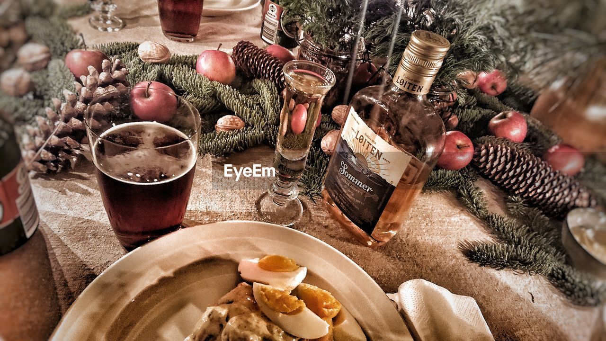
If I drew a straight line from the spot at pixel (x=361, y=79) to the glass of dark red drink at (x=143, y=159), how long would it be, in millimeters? 285 mm
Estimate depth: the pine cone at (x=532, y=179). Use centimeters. 46.3 cm
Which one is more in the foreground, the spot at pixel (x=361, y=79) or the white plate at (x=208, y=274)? the white plate at (x=208, y=274)
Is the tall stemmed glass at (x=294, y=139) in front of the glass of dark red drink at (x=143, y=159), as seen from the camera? no
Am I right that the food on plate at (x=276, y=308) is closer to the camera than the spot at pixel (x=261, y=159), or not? yes
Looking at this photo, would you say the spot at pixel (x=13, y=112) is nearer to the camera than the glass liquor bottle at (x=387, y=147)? yes
